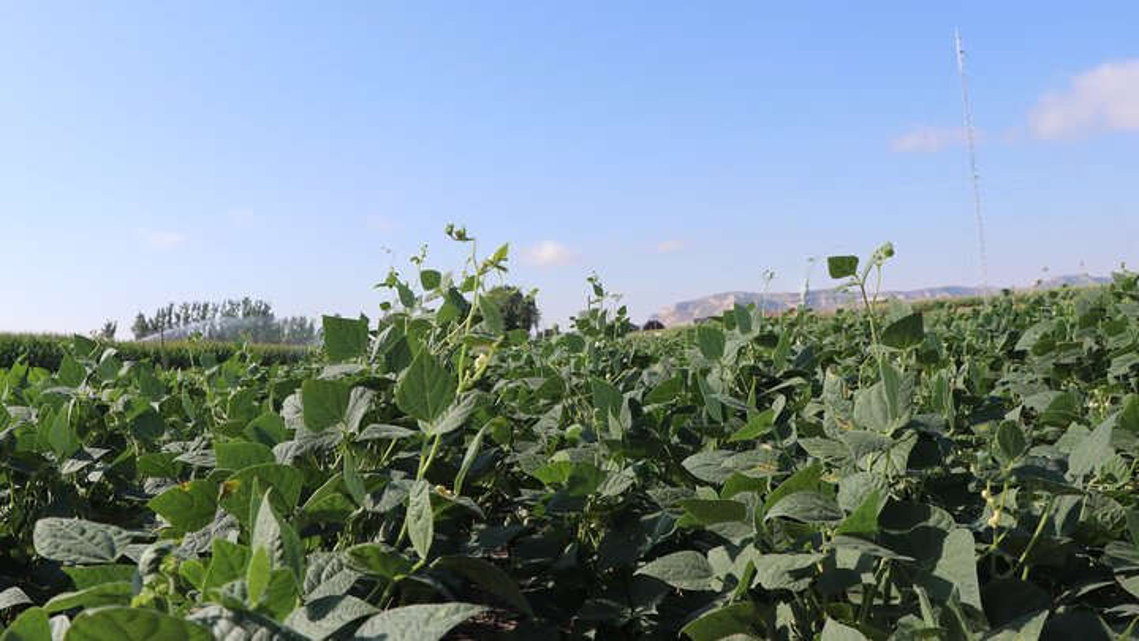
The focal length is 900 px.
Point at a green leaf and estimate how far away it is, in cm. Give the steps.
Location: (78, 540)
Edge pixels: (32, 537), (128, 543)
Span in the image = √((128 - 32)² + (543 - 537)²) = 96 px
True span ≈ 9.0 cm
Distance = focal length × true span / span in the image = 900 × 9.0 / 96 = 84.4 cm
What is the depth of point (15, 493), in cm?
89.5
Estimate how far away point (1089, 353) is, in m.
0.965
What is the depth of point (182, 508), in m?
0.847
